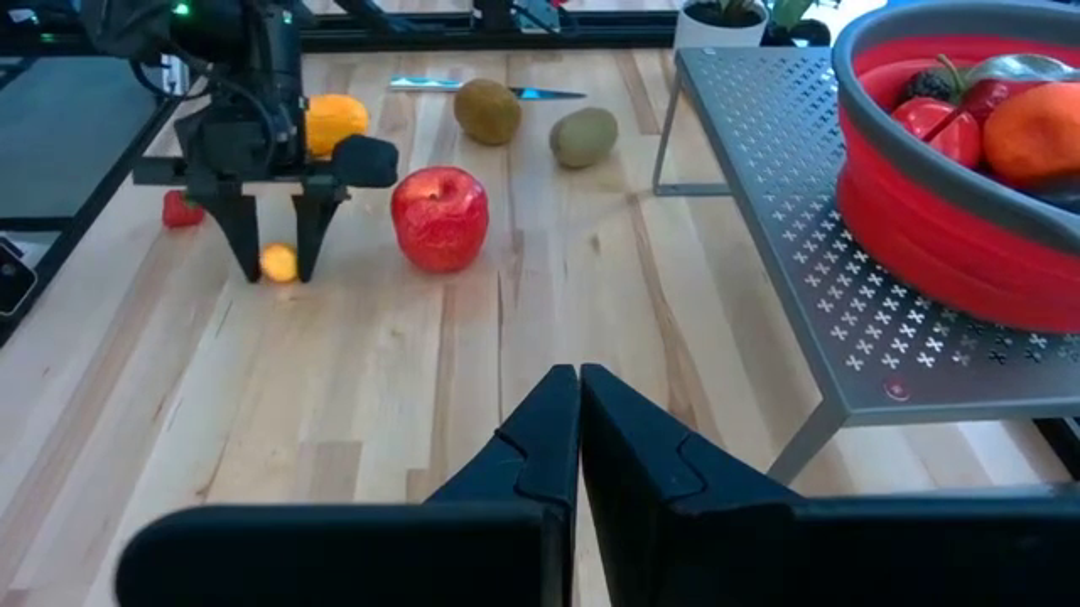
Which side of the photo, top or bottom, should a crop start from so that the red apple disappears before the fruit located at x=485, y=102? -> Bottom.
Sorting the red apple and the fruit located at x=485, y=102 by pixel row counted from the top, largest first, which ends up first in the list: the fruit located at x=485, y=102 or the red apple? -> The red apple.
